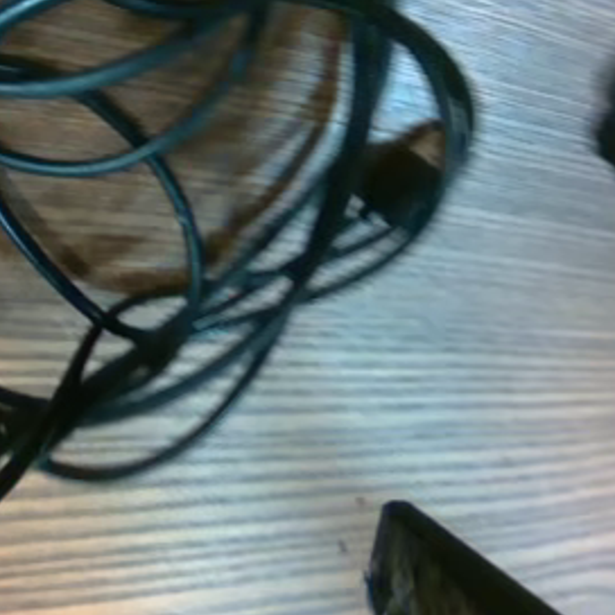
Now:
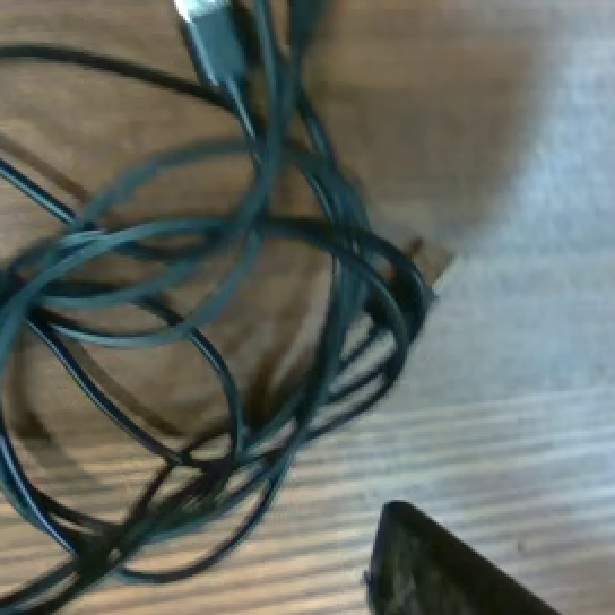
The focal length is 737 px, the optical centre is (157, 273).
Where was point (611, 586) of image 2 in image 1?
hidden
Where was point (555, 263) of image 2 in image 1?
[483, 221]
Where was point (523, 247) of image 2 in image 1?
[461, 197]
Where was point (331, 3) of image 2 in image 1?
out of view
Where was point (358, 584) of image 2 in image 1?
[192, 523]
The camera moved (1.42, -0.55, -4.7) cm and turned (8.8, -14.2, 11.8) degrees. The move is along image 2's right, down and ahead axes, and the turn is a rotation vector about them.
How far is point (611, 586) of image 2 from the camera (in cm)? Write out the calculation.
In image 1: hidden, so can't triangulate
Depth ≈ 26.6 cm
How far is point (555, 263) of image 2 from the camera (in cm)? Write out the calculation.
In image 1: (483, 221)
Lens distortion: small
Corrected for the turn = (483, 221) rotated by (-8.8, 14.2, -11.8) degrees = (720, 239)
Disparity in x = 720 - 555 = 165 px
Pixels from centre = 720 - 157 = 563 px
Depth = (focal length * move right - pixels from centre * move ahead) / disparity = (737 * 1.42 - 563 * (-4.7)) / 165 = (1046.54 - (-2646.1)) / 165 = 3692.64 / 165 = 22.4 cm
